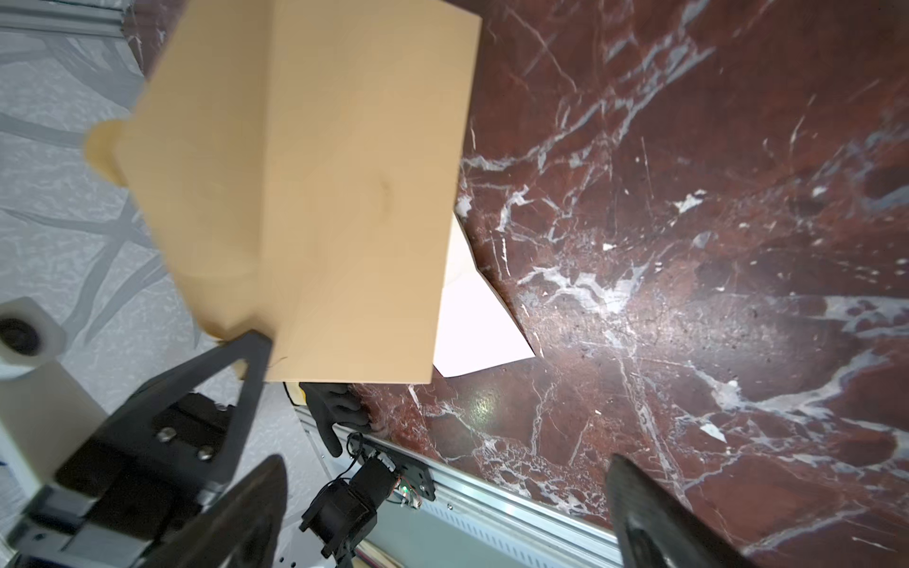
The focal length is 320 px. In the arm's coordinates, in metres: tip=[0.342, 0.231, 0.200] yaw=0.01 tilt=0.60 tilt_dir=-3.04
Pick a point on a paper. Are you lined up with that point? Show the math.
Paper: pixel (289, 146)
Spot straight below the gripper: (595, 247)
Offset right in the image ~ -0.138 m
Offset up in the image ~ 0.066 m
Image right, in the arm's axes = (cos(yaw), sin(yaw)) = (cos(0.01), sin(0.01)) = (1.000, 0.010)
Image up, in the arm's axes = (-sin(yaw), cos(yaw)) = (-0.010, 1.000)
Move = offset right * image right + offset up * image up = -0.138 * (1.000, 0.010) + 0.066 * (-0.010, 1.000) = (-0.139, 0.065) m
New position = tip + move = (0.342, 0.231) + (-0.139, 0.065) = (0.203, 0.296) m
Length of the move = sqrt((-0.139)**2 + 0.065**2) = 0.153 m
Lined up (within 0.02 m)? 0.153 >= 0.02, so no
